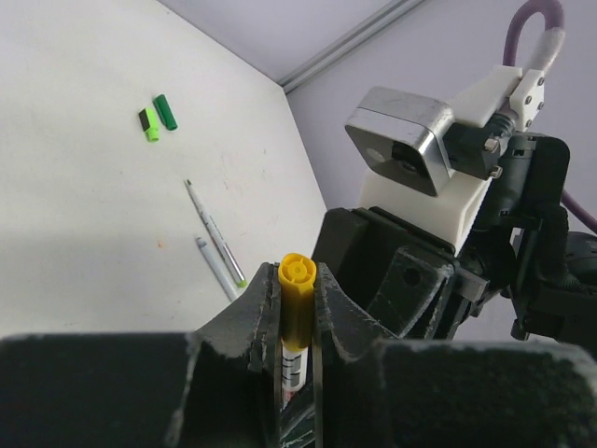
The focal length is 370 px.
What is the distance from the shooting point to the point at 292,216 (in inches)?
23.12

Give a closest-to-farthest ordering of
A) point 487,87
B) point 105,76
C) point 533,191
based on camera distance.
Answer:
point 487,87 → point 533,191 → point 105,76

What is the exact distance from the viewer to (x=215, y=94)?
54.1 cm

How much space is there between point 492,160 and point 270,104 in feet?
2.010

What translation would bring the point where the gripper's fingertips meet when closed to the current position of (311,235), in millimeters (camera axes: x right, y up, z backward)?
(20, 5, -467)

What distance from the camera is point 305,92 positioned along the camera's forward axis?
812 mm

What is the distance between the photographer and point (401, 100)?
150 millimetres

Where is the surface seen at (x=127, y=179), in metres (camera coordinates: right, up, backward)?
(-0.161, 0.045, -0.342)

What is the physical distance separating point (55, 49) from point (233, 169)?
0.231 m

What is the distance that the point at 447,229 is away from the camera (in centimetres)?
16.6

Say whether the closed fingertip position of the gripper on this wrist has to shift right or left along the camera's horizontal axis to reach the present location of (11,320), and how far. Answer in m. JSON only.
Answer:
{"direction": "left", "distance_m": 0.178}

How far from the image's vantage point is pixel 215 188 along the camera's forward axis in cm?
45.2

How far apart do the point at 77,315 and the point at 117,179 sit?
13.1 cm

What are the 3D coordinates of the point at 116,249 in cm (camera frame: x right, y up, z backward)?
(-15.3, -1.8, -30.4)

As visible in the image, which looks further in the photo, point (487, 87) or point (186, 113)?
point (186, 113)

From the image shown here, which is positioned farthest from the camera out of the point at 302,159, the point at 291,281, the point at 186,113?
the point at 302,159

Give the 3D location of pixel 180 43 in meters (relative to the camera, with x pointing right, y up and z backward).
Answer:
(-0.169, 0.263, -0.518)

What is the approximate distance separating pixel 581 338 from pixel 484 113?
14.5cm

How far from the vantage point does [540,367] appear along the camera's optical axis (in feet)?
0.106

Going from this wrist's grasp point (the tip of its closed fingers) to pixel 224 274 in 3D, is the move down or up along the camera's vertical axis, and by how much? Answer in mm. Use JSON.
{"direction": "down", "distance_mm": 32}

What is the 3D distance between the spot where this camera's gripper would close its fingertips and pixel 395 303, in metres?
0.044

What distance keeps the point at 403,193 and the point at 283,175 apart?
0.456m

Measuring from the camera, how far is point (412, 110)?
145 mm

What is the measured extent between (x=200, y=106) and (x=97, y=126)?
178mm

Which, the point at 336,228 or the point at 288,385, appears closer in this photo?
the point at 288,385

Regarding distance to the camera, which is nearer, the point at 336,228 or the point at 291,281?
the point at 291,281

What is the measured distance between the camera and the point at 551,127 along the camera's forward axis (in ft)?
1.896
